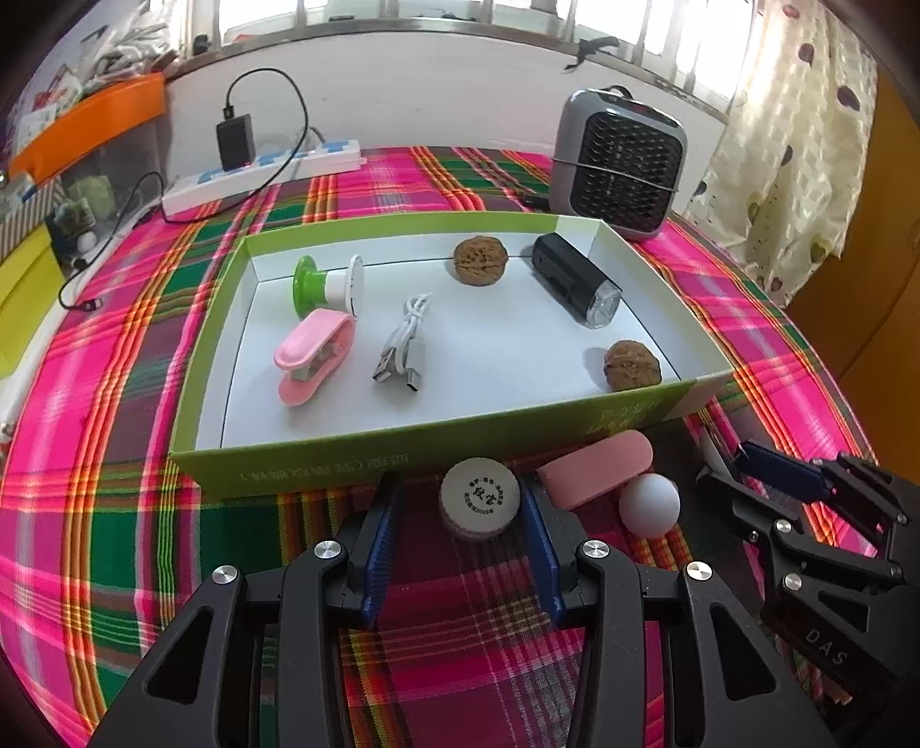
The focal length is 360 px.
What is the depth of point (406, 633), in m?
0.095
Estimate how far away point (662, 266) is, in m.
0.260
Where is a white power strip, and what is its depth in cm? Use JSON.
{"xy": [259, 176], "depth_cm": 29.4}
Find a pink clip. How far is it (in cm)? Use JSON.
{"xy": [595, 469], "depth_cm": 11.4}
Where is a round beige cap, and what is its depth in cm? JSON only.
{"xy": [480, 505], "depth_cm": 11.0}
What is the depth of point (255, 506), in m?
0.114
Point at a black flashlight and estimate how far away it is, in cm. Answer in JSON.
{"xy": [575, 281], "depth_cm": 18.5}
